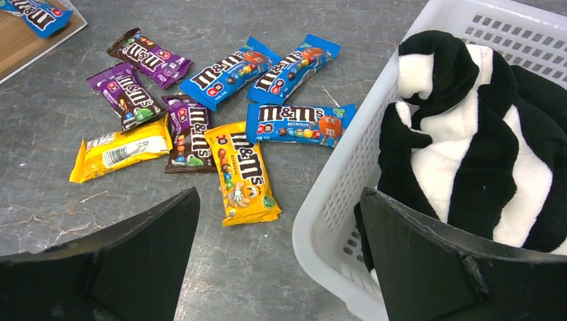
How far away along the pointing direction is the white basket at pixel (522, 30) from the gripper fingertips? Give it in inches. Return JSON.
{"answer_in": 8.6}
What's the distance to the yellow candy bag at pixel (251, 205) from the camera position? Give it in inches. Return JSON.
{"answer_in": 12.1}
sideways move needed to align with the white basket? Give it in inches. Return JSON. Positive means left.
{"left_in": -10.1}
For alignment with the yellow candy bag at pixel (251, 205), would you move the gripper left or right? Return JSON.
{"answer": "left"}
